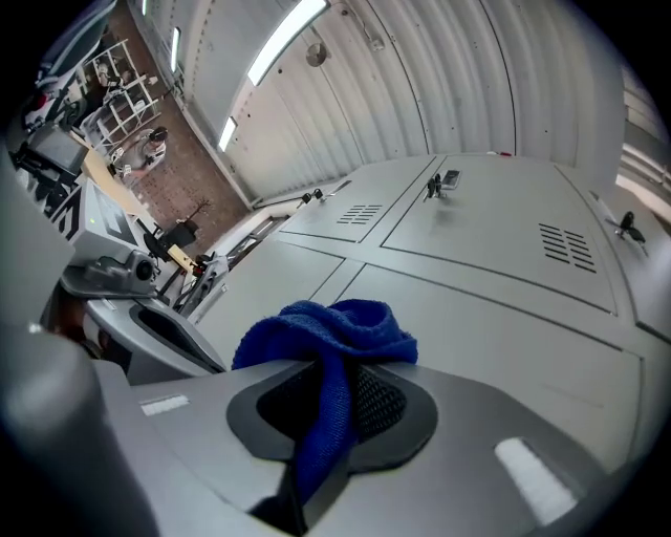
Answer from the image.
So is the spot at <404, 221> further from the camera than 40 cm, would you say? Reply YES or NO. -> NO
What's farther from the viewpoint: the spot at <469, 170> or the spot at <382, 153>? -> the spot at <382, 153>
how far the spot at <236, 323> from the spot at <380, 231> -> ~23.8 cm
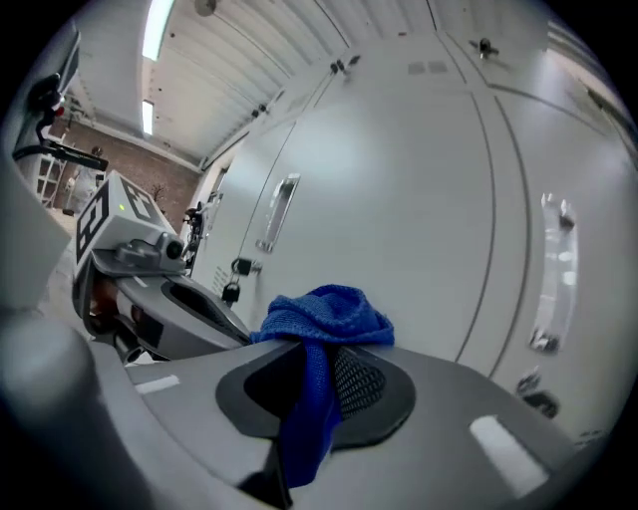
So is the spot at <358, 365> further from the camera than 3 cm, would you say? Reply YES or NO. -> YES
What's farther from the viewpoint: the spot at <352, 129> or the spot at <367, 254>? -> the spot at <352, 129>
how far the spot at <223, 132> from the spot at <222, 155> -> ~48.7 cm
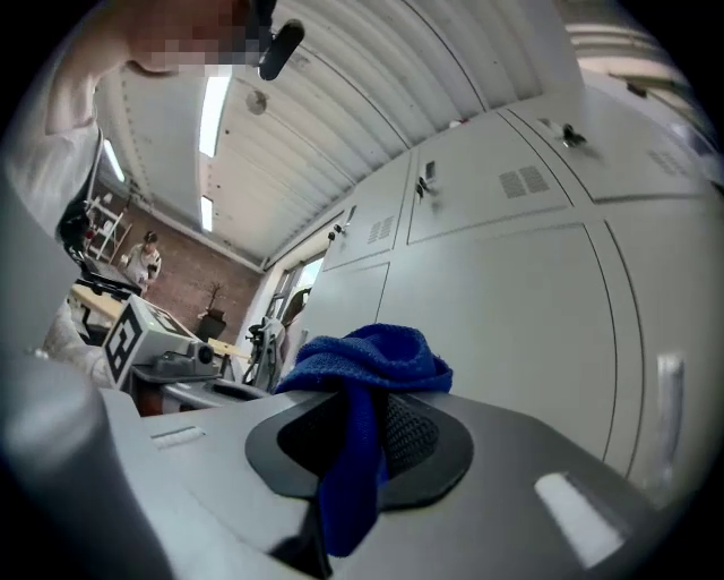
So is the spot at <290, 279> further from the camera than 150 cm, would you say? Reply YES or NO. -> YES
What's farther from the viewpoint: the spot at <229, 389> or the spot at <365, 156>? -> the spot at <365, 156>
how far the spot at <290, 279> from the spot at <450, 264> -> ~370.8 cm
